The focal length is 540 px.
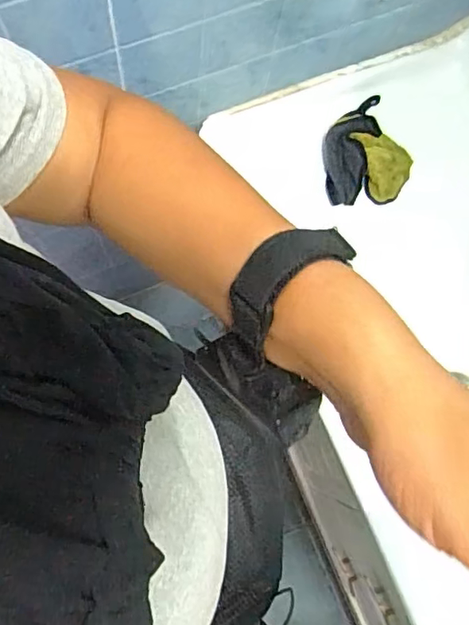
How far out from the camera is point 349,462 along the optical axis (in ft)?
2.290

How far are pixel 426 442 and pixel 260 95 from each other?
680 mm

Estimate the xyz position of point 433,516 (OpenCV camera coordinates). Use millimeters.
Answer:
(66, 68, 190)

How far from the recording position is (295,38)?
66.8cm

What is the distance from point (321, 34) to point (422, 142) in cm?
23.1

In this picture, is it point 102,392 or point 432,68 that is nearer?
point 102,392

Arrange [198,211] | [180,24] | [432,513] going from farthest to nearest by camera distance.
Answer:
[180,24]
[198,211]
[432,513]

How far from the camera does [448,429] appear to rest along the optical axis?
19.3 centimetres

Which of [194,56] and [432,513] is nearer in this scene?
[432,513]

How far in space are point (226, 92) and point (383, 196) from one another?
26.5 cm

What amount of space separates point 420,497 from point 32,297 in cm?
14.9

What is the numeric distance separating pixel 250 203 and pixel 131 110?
94 millimetres

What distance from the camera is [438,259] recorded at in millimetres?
828

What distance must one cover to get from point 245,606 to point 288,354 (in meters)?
0.297

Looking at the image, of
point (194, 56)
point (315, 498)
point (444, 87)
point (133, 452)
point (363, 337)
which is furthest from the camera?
point (315, 498)

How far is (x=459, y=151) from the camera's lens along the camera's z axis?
0.807 metres

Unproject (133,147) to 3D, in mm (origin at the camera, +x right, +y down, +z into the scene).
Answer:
(-56, -91, 293)

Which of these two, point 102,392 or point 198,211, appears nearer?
point 102,392

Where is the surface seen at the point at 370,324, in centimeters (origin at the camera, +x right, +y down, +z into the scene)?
(5.4, 0.5, 22.3)

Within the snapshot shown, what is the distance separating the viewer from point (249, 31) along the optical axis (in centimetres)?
61.6

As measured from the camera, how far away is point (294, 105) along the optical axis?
0.791 meters

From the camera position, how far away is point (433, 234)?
2.704 ft

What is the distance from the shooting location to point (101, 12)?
19.48 inches
